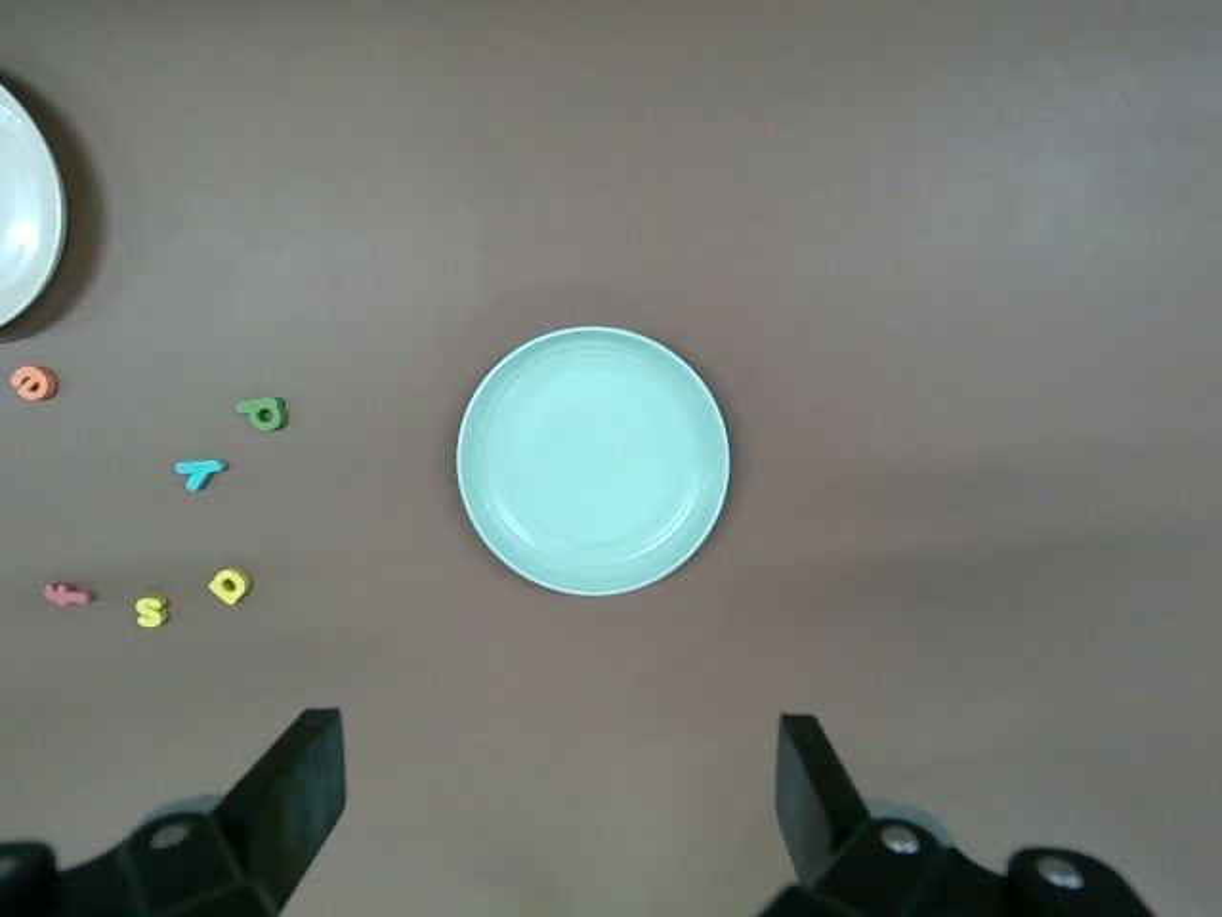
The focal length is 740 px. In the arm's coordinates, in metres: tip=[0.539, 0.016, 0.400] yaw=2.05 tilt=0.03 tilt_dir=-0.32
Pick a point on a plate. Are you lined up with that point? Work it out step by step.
Plate: pixel (592, 438)
Spot straight below the gripper: (608, 467)
Error right in the picture ≈ -0.011 m
Error up in the picture ≈ 0.022 m
Picture right, in the arm's axes = (cos(yaw), sin(yaw)) = (cos(2.05), sin(2.05)) = (-0.461, 0.887)
Picture up, in the arm's axes = (-sin(yaw), cos(yaw)) = (-0.887, -0.461)
Move = error right × picture right + error up × picture up = -0.011 × (-0.461, 0.887) + 0.022 × (-0.887, -0.461) = (-0.014, -0.020) m
New position = tip + move = (0.539, 0.016) + (-0.014, -0.020) = (0.525, -0.004) m
Length of the move = √((-0.014)² + (-0.020)²) = 0.024 m
Lined up (within 0.02 m)? 0.024 ≥ 0.02, so no
